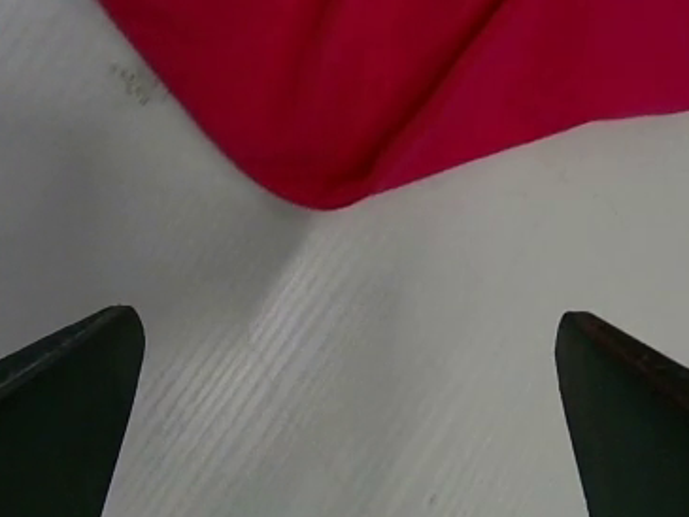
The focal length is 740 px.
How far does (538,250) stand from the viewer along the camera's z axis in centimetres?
24.0

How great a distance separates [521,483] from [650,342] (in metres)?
0.072

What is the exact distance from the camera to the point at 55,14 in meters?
0.168

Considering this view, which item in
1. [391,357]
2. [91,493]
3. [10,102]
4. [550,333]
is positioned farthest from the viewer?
[550,333]

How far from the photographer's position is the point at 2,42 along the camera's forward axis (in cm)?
16.4

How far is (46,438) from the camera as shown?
0.112 metres

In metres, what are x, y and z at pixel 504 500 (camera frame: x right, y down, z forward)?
(0.055, 0.082, 0.250)

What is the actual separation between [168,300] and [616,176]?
0.513 ft

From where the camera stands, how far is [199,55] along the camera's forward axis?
0.180 meters

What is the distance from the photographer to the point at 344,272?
210mm

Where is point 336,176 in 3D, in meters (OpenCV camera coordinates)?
(-0.002, -0.022, 0.200)

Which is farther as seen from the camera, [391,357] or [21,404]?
[391,357]

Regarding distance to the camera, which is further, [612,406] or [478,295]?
[478,295]

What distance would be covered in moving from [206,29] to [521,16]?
0.088m

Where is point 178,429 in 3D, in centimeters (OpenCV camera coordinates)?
(-4.3, 4.5, 19.6)

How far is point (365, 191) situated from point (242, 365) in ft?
0.189

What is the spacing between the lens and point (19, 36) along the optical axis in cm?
16.6

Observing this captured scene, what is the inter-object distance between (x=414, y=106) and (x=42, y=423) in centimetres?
13.1

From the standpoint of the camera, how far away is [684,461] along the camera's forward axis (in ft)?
0.291

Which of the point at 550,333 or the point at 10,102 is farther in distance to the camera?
the point at 550,333

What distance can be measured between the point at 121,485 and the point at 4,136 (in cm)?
9.1

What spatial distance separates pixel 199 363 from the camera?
19.5cm

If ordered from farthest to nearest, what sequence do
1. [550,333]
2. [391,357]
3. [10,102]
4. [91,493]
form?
[550,333] → [391,357] → [10,102] → [91,493]
